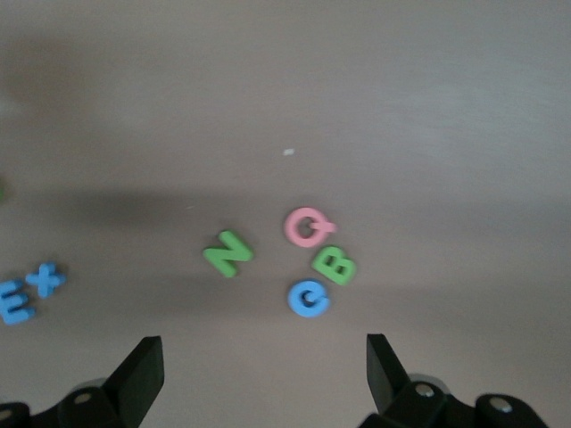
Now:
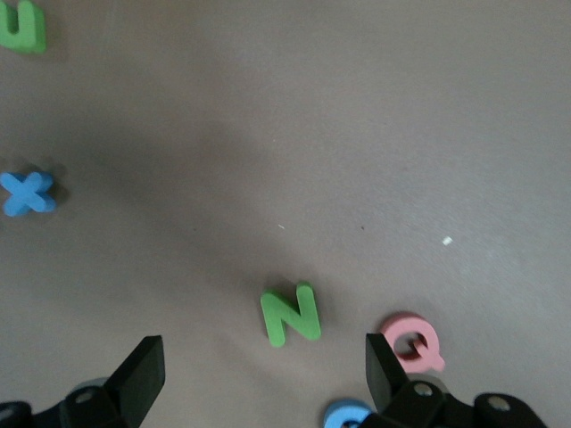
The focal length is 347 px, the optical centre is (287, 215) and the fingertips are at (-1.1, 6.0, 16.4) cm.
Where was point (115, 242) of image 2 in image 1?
[109, 276]
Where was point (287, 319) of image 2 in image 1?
[226, 257]
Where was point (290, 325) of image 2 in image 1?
[230, 259]
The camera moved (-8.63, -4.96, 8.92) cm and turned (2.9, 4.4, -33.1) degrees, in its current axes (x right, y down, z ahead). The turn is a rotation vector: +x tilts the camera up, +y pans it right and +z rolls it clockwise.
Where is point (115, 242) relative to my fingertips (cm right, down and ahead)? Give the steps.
Match in image 1: (109, 276)
Lens distortion: small
Corrected for the turn = (109, 276) rotated by (-2.9, -4.4, 33.1) degrees = (65, 176)
Shift in y = 176 − 242 = -66 px
Pixels from centre = 176 − 215 = -39 px
Depth = (focal length × move down − pixels from centre × move ahead) ÷ shift = (347 × (-4.96) − (-39) × 8.92) ÷ (-66) = (-1721.12 − (-347.88)) ÷ (-66) = -1373.24 ÷ (-66) = 20.8 cm
Right of the camera = (x − centre x) × depth ÷ focal length = (115 − 287) × 20.8 ÷ 347 = -10.3 cm
Down from the camera = (y − centre y) × depth ÷ focal length = (242 − 215) × 20.8 ÷ 347 = 1.6 cm
From the fingertips = (right, down, depth) − fingertips = (-10.3, 1.6, 20.8) − (-1.1, 6.0, 16.4) = (-9.2, -4.4, 4.4) cm
Would closing now pinch that exact spot? no
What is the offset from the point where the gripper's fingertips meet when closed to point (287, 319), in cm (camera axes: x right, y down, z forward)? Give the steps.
Match in image 1: (226, 257)
Lens distortion: small
Corrected for the turn = (226, 257) rotated by (-2.9, -4.4, 33.1) degrees = (181, 226)
Shift in x = 181 − 287 = -106 px
Pixels from centre = 181 − 287 = -106 px
Depth = (focal length × move right − pixels from centre × move ahead) ÷ shift = (347 × (-8.63) − (-106) × 8.92) ÷ (-106) = (-2994.61 − (-945.52)) ÷ (-106) = -2049.09 ÷ (-106) = 19.3 cm
Right of the camera = (x − centre x) × depth ÷ focal length = (287 − 287) × 19.3 ÷ 347 = 0.0 cm
Down from the camera = (y − centre y) × depth ÷ focal length = (319 − 215) × 19.3 ÷ 347 = 5.8 cm
From the fingertips = (right, down, depth) − fingertips = (0.0, 5.8, 19.3) − (-1.1, 6.0, 16.4) = (1.1, -0.2, 2.9) cm
Would closing now pinch that exact spot? no
